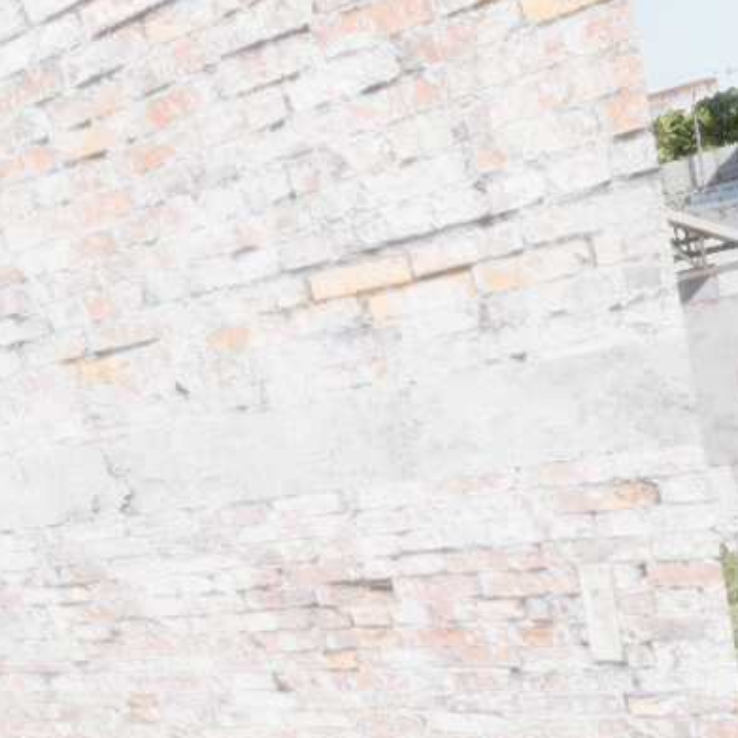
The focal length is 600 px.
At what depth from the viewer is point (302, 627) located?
2222 mm

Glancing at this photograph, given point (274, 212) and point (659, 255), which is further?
point (274, 212)

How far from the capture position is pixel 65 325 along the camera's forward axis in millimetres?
2169

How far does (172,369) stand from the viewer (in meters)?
2.06

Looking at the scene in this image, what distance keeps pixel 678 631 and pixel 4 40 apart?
2650mm

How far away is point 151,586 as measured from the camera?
2.43 m

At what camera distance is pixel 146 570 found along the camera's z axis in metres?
2.42

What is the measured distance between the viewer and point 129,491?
2.31 meters

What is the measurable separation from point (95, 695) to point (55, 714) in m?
0.34

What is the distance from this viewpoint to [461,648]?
200 centimetres

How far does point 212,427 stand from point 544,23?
1.53 meters

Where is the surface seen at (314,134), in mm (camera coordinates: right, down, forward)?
(-140, -623, 1654)

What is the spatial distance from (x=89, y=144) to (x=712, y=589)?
2.25 metres

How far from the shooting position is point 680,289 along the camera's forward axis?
354 inches

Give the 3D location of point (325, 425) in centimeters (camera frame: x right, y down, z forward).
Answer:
(-13, 18, 192)

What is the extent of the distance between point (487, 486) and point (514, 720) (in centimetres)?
90

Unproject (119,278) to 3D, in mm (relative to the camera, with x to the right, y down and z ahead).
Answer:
(-792, -287, 2026)

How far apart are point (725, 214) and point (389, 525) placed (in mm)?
44385

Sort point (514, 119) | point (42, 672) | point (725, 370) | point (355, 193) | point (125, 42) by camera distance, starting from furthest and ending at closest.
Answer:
point (725, 370) → point (42, 672) → point (125, 42) → point (355, 193) → point (514, 119)

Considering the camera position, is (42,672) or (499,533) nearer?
(499,533)

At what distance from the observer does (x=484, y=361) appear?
1671 millimetres

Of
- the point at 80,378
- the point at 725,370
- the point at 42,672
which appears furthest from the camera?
the point at 725,370

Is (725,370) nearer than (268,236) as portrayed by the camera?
No
